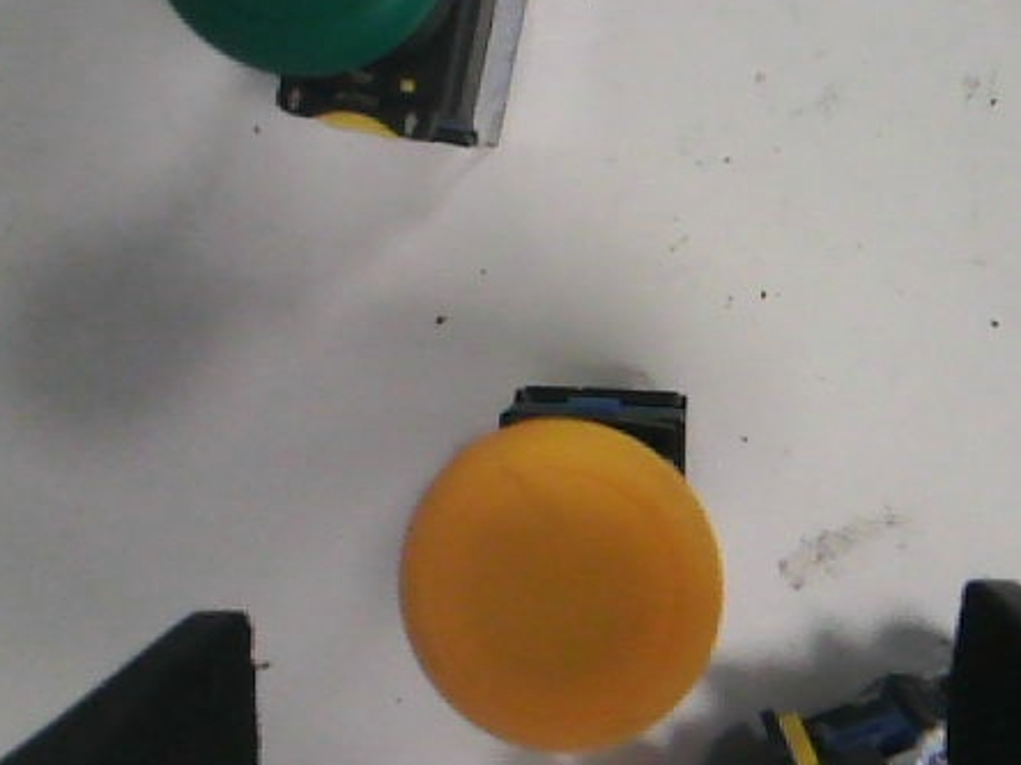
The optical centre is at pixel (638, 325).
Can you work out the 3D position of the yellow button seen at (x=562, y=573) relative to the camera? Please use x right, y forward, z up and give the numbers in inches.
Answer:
-0.4, 5.7, -1.2
